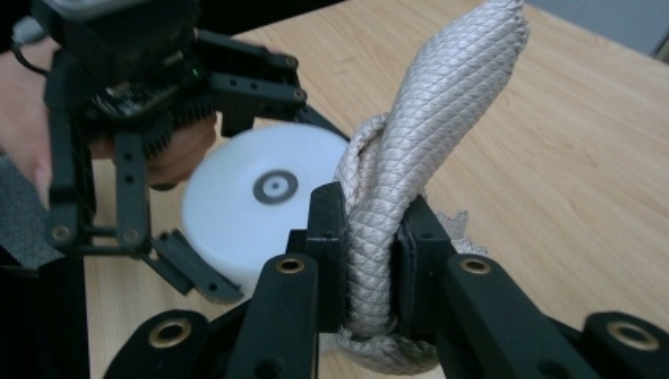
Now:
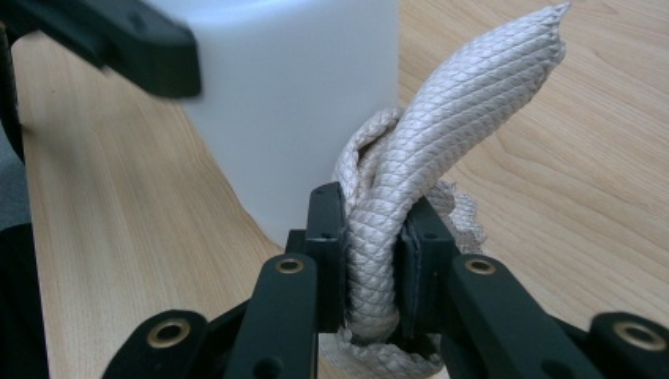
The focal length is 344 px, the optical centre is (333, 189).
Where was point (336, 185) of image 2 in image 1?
on the gripper
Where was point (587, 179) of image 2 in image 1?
hidden
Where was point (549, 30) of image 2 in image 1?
moved
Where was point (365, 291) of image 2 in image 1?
moved
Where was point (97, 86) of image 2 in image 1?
hidden
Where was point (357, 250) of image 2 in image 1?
moved
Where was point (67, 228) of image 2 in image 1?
[113, 293]
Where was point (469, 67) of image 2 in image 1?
moved
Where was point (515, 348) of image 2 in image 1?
on the gripper
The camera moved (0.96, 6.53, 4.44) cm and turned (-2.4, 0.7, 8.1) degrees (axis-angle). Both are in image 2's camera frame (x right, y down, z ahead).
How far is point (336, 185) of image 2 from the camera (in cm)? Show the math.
Same point in image 1: it moves with the camera, so can't triangulate
Depth ≈ 9.6 cm
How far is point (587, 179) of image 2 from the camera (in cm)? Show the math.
Same point in image 1: hidden, so can't triangulate
Depth ≈ 17.4 cm
